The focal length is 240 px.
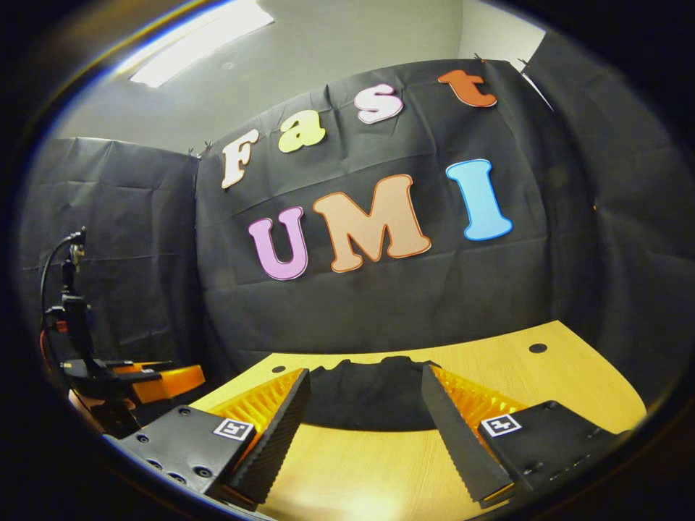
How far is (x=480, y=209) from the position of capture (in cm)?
66.0

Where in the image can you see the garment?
(368, 394)

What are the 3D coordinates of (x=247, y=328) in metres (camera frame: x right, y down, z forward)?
(-0.462, 0.340, 0.991)

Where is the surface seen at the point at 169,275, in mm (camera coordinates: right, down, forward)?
(-860, 54, 912)

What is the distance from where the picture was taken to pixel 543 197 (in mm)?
575

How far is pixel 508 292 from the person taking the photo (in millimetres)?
629

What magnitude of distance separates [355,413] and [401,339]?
0.433 meters

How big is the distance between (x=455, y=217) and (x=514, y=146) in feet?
1.329

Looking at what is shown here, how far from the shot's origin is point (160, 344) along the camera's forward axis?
2.403ft

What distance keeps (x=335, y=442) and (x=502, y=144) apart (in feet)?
3.455

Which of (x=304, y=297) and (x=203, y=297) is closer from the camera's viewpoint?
(x=304, y=297)

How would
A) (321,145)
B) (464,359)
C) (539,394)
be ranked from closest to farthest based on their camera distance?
(539,394)
(464,359)
(321,145)

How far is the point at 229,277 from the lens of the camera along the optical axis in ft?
3.259

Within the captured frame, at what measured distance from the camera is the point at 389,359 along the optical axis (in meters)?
0.588

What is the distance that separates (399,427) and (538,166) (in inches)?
37.24

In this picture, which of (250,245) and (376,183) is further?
(250,245)

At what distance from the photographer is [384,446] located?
0.271m

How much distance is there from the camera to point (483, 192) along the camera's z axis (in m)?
0.653
